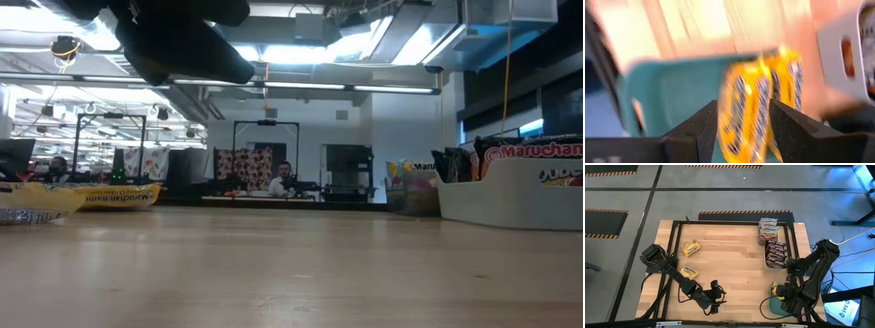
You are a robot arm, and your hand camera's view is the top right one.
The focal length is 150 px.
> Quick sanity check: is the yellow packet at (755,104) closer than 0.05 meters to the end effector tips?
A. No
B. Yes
A
